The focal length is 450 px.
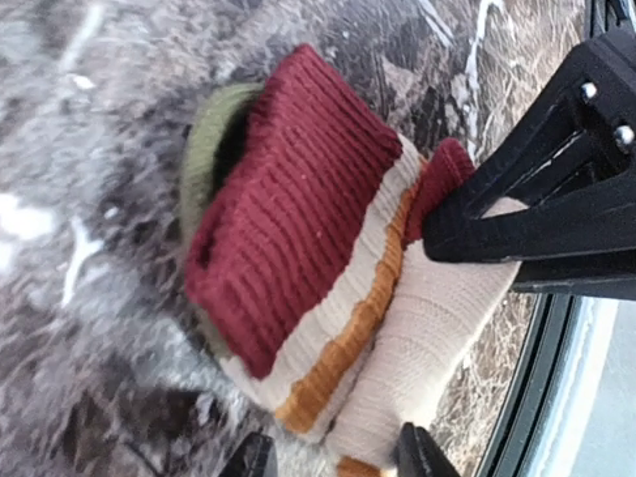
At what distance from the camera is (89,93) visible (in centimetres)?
8.4

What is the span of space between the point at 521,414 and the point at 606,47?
0.559ft

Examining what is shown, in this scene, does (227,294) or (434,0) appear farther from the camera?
(434,0)

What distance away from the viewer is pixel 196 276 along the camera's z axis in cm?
8.3

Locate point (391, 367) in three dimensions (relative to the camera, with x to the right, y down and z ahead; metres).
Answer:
(0.018, 0.033, 0.109)

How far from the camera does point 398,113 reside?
0.138m

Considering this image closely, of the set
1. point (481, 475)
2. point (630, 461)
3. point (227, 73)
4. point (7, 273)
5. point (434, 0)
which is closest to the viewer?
point (7, 273)

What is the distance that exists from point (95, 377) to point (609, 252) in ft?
0.418

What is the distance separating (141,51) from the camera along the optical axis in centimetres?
9.0

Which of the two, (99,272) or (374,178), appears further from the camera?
(374,178)

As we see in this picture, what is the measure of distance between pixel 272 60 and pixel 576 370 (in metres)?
0.236

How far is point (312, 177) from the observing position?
101 millimetres

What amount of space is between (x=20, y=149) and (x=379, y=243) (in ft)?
0.297

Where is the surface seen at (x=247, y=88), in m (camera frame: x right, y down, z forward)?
(-0.018, -0.037, 0.106)

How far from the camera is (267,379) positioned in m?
0.099

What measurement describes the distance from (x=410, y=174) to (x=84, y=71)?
0.092 metres

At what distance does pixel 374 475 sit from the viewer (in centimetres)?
10.3

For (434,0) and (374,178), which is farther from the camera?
(434,0)

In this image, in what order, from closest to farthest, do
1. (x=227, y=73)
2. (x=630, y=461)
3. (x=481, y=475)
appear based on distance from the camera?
(x=227, y=73)
(x=481, y=475)
(x=630, y=461)

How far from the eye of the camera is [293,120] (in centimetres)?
9.8

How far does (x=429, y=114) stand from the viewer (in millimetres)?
147

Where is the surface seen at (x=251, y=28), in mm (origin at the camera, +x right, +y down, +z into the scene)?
(-17, -54, 106)

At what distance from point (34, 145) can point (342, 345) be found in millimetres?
85
